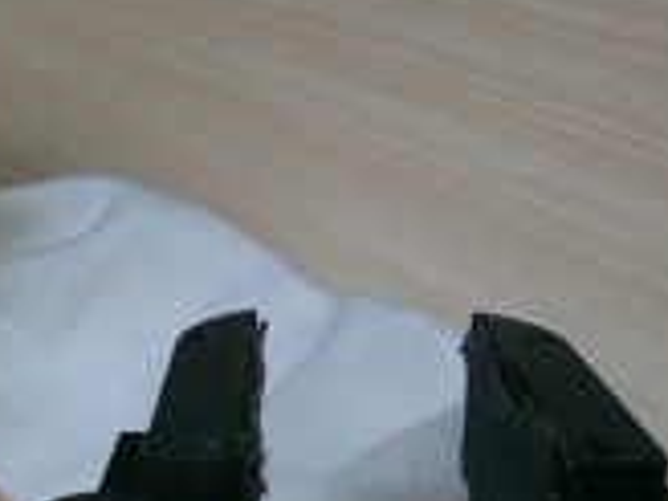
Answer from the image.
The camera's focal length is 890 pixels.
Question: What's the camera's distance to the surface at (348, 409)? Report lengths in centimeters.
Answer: approx. 17.2 centimeters

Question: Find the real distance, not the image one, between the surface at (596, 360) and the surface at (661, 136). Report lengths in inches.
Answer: approx. 2.6 inches

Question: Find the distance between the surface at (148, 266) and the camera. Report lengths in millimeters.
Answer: approx. 216 millimeters

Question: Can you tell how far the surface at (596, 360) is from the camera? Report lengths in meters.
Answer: approx. 0.180 meters

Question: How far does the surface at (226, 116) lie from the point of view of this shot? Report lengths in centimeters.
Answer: approx. 25.4 centimeters

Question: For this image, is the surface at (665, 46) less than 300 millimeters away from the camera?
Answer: yes

